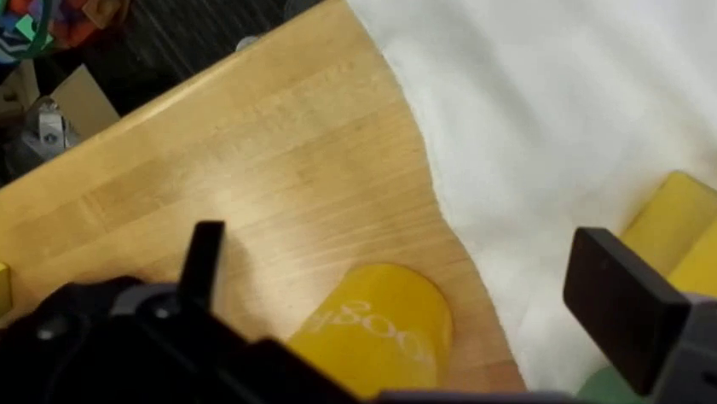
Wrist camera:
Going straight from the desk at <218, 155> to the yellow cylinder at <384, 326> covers 12.4 cm.
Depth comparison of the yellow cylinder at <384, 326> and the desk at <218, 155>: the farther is the desk.
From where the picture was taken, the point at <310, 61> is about 27.7 cm away.
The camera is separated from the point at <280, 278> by 32.4 cm.
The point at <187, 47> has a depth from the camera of 136.8 cm.
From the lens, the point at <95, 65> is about 145.0 cm away.
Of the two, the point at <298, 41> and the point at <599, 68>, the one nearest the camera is the point at <599, 68>.
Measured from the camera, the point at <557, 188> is 25.9 cm away.
